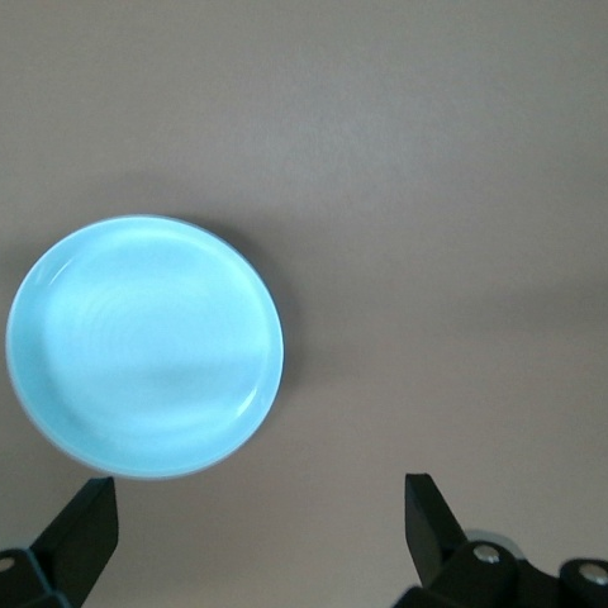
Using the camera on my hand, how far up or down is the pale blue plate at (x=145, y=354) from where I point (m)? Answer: Offset is 0.003 m up.
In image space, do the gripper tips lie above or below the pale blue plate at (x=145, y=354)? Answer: The gripper tips appear below the pale blue plate at (x=145, y=354) in the photo.
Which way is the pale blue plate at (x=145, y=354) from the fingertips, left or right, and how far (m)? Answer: It comes to 0.094 m to the left.
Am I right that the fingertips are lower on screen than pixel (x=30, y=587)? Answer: No.
